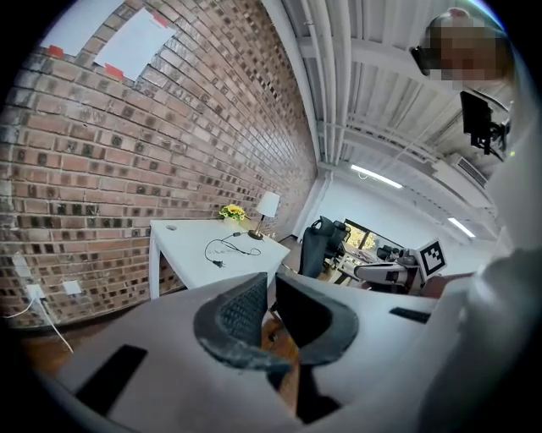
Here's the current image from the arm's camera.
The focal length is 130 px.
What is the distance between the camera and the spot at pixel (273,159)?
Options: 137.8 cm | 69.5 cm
137.8 cm
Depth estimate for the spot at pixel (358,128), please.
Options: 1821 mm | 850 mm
1821 mm
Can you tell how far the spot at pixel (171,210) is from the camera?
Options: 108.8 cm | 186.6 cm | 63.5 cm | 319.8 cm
63.5 cm
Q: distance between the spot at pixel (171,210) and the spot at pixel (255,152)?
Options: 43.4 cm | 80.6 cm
80.6 cm
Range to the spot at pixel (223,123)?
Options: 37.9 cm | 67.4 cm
67.4 cm
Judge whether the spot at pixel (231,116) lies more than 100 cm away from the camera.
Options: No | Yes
No
